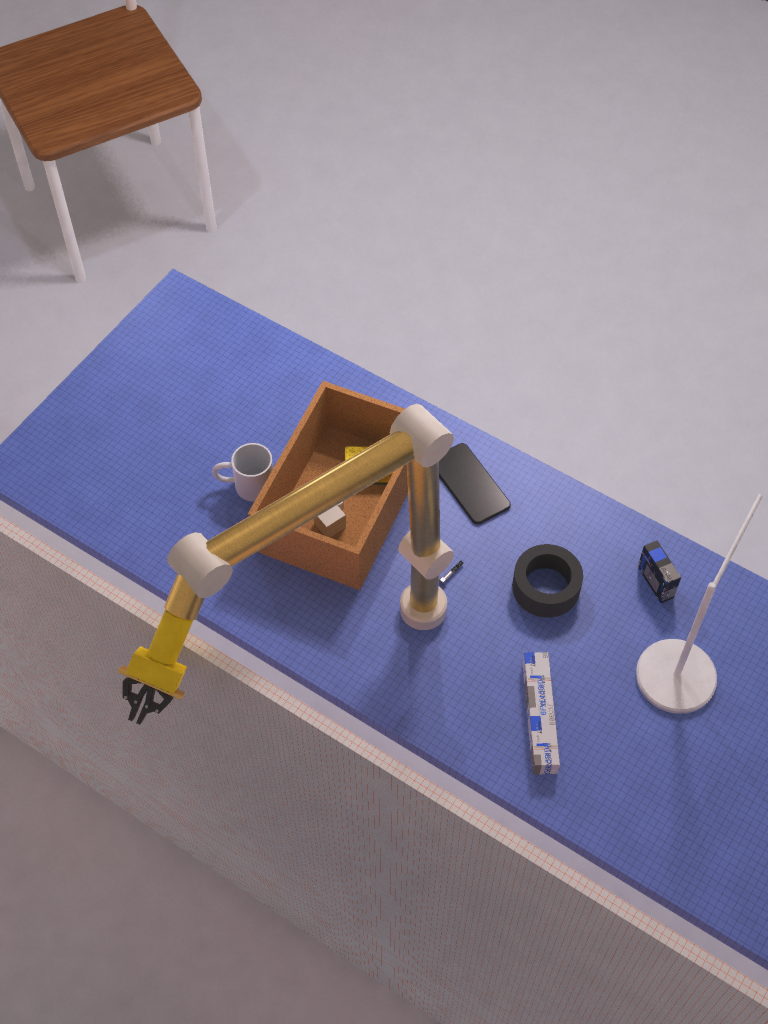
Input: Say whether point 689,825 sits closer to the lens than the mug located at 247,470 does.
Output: Yes.
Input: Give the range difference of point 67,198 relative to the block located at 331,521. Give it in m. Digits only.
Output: 1.49
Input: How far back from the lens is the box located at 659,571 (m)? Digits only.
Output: 2.33
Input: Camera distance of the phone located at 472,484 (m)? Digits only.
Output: 2.50
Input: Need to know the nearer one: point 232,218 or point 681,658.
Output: point 681,658
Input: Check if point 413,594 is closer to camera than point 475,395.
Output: Yes.
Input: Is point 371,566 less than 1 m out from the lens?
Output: No.
